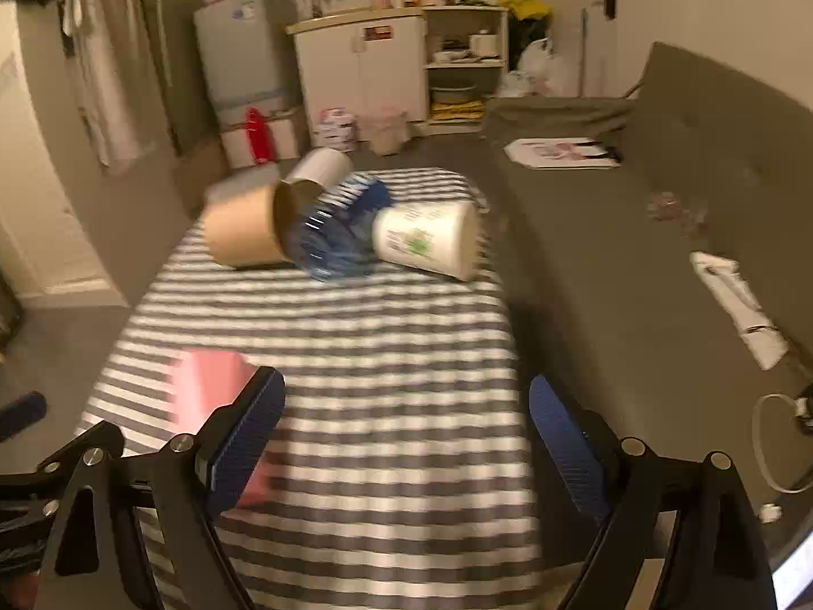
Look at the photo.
(1) Which border of the frame, left or right, lies furthest from the brown paper cup @ (246, 230)?
Solution: Right.
(2) If the brown paper cup @ (246, 230) tows the white cup @ (435, 237) behind it, which way is the pair heading in the image, left or right?
Solution: Left.
